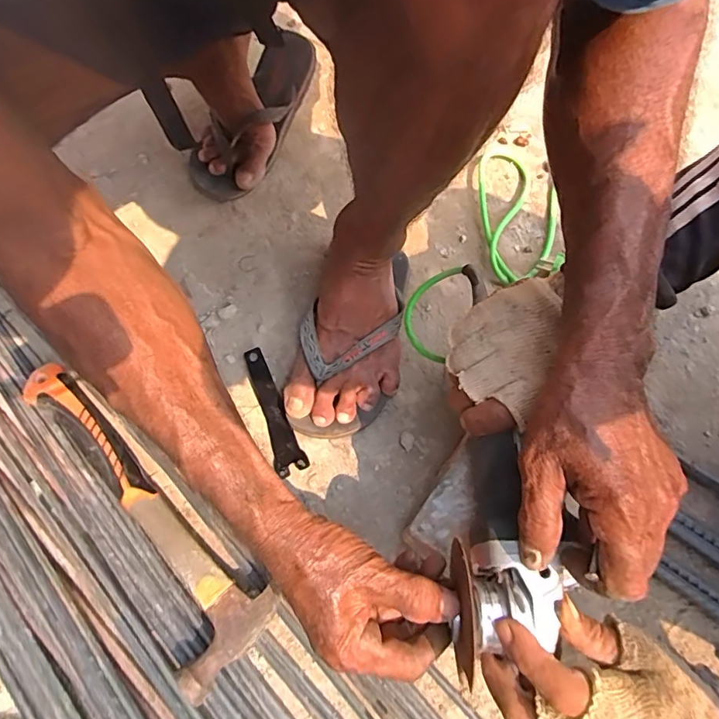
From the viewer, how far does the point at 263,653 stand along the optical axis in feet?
1.404

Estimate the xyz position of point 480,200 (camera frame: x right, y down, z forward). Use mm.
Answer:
(154, -202, 634)

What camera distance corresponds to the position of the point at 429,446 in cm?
49.6

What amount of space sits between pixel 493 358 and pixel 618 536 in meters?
0.143

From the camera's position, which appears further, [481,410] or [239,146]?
[239,146]

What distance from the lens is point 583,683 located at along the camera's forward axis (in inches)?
10.96

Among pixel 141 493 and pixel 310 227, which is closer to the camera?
pixel 141 493

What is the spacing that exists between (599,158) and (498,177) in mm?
413

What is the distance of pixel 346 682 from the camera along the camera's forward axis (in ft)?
1.362

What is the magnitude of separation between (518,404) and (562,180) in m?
0.148

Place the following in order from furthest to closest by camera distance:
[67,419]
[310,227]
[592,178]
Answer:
[310,227] → [67,419] → [592,178]

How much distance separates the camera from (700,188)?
32.8 centimetres

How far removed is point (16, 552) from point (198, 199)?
436 mm

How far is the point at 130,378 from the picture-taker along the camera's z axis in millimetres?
314

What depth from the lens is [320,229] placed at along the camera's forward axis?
0.607 meters

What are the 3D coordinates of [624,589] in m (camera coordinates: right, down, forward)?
(0.140, 0.121, 0.266)

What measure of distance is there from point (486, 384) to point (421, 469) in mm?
155

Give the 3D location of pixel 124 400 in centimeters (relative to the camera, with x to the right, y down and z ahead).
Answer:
(-14.8, 2.6, 31.6)

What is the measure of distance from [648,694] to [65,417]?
49.9 centimetres

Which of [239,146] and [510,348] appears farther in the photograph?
[239,146]

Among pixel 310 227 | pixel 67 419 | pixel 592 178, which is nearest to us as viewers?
pixel 592 178

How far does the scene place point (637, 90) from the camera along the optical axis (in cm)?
27.2

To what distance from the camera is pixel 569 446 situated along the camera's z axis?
283 millimetres
